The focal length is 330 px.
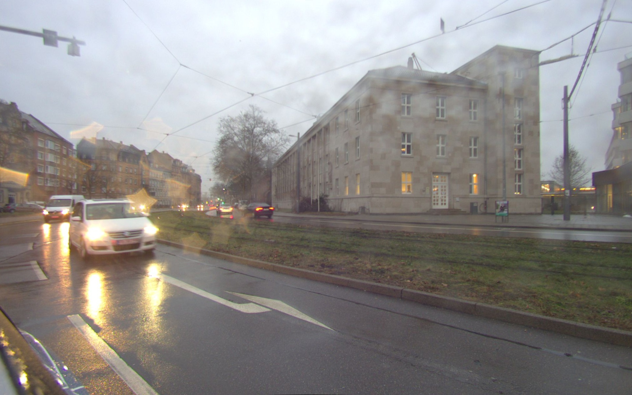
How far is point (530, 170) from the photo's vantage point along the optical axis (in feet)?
103

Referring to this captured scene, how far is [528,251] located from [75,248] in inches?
503

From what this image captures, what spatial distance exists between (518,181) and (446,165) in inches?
287

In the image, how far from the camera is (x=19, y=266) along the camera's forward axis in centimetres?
815

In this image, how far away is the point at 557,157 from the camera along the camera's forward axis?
6926cm

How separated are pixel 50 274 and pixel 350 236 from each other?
31.1ft

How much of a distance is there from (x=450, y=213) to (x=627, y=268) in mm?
23644

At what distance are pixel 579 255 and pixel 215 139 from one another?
2111 inches

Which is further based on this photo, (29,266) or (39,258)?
(39,258)

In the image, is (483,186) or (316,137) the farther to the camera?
(316,137)

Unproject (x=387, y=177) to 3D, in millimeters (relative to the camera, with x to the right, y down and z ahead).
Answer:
(6835, -1618, 29413)

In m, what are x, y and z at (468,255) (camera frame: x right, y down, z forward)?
(3.92, 1.43, 8.15)

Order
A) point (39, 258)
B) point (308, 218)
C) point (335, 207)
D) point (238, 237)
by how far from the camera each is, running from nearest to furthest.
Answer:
1. point (39, 258)
2. point (238, 237)
3. point (308, 218)
4. point (335, 207)

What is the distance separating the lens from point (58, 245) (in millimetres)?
12428

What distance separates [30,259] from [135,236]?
2777 millimetres

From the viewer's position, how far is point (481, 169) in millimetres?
31750

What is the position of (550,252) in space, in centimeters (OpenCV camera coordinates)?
(632, 144, 867)

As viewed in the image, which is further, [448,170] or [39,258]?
[448,170]

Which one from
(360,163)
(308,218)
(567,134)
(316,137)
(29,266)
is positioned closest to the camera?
(29,266)

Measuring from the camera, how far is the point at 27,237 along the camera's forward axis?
1564cm

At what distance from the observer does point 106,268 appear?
872cm

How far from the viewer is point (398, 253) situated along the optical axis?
8818mm

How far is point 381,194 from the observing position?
95.8 ft
